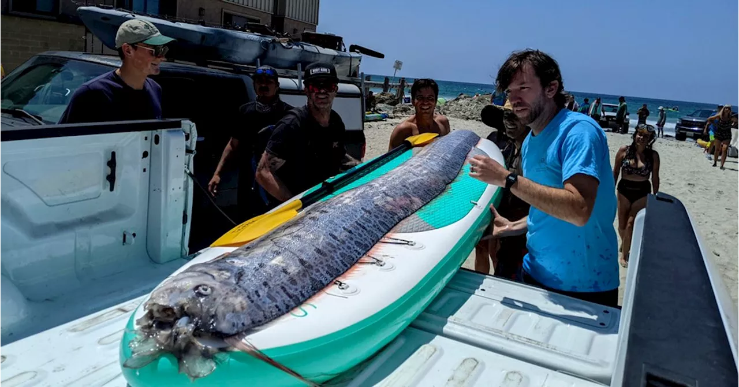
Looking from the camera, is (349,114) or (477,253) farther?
(349,114)

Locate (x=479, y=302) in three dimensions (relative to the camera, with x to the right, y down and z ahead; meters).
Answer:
(0.56, 0.55, 2.72)

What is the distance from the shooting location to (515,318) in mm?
2523

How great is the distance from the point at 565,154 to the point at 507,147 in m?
3.08

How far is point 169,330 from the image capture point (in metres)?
1.94

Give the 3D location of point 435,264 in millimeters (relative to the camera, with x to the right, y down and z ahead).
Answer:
(343, 371, 2818)

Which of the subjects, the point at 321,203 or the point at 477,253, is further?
the point at 477,253

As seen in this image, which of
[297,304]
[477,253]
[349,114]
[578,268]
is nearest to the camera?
[297,304]

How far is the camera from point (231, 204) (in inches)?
208

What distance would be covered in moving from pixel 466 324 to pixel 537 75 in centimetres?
123

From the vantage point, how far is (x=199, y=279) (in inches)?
83.4

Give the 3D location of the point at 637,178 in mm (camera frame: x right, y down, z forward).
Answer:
(3432, -188, 6883)

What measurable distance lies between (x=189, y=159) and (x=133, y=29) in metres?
1.45

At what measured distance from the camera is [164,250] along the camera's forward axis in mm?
3078

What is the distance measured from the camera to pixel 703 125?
28.3m

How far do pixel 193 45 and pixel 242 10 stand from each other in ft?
40.4

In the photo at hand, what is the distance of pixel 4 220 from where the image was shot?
236cm

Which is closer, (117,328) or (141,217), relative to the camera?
(117,328)

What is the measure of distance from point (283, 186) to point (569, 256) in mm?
1964

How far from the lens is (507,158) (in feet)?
17.7

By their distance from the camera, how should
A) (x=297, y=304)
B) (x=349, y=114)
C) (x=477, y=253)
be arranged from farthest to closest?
(x=349, y=114)
(x=477, y=253)
(x=297, y=304)

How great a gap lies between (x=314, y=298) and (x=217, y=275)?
16.8 inches

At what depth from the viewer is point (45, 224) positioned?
2543 mm
